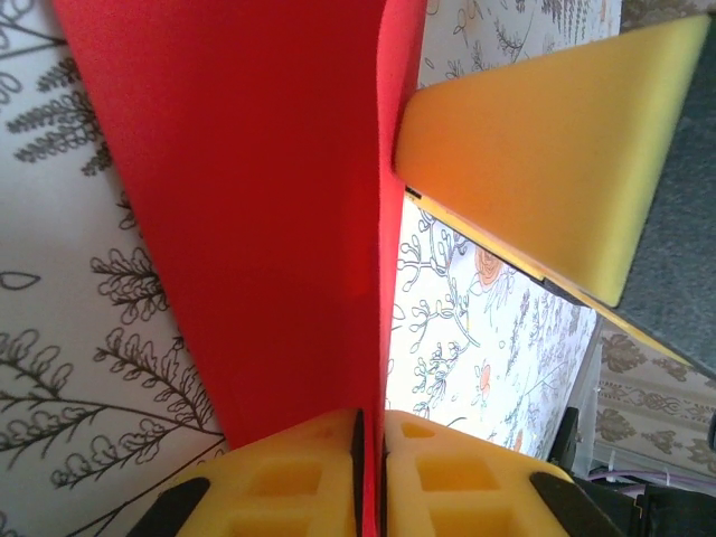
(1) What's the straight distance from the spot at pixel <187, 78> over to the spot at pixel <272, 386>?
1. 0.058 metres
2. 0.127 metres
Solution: 1. 0.058 metres
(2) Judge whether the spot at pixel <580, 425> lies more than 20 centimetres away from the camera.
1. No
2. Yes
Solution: 2. Yes
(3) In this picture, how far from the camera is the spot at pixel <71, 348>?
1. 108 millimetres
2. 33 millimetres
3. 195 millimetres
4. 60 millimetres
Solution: 4. 60 millimetres
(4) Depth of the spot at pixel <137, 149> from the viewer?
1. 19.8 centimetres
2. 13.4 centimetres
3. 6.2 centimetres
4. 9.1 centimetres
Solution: 3. 6.2 centimetres
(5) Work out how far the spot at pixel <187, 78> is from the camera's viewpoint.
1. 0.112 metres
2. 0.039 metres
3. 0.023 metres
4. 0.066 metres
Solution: 4. 0.066 metres
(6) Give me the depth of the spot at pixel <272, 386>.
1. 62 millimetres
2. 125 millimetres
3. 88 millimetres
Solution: 3. 88 millimetres
